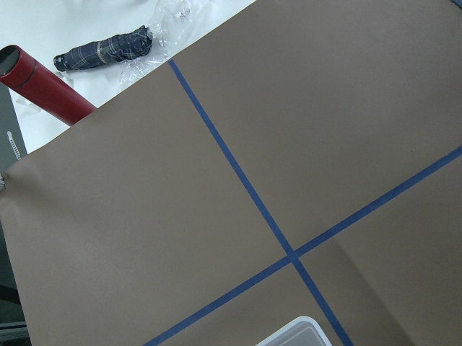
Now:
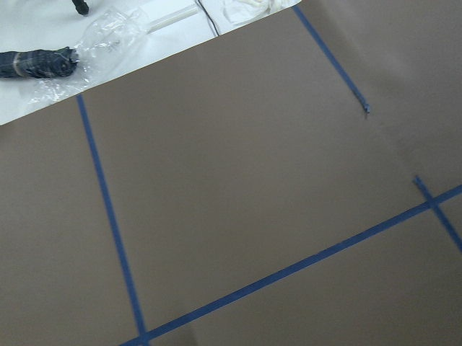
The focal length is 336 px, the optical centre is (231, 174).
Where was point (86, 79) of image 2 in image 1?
[164, 53]
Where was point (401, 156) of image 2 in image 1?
out of view
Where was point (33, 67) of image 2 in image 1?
[115, 51]
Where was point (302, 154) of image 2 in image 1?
[408, 64]
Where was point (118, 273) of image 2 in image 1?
[252, 206]
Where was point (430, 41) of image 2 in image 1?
out of view
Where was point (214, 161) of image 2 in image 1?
[318, 89]
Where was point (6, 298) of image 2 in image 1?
[154, 245]
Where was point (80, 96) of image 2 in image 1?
[172, 61]
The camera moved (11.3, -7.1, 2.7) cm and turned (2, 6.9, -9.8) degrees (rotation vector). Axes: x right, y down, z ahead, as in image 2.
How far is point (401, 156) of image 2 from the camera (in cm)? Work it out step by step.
In image 1: out of view, so can't triangulate
Depth ≈ 46.7 cm
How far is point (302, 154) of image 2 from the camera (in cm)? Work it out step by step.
In image 1: (408, 64)
Lens distortion: small
Corrected for the turn = (408, 64) rotated by (-2, -6.9, 9.8) degrees = (372, 109)
Disparity in x = 372 − 302 = 70 px
Pixels from centre = 372 − 231 = 141 px
Depth = (focal length × move right − pixels from centre × move ahead) / disparity = (336 × 11.3 − 141 × 2.7) / 70 = (3796.8 − 380.7) / 70 = 3416.1 / 70 = 48.8 cm
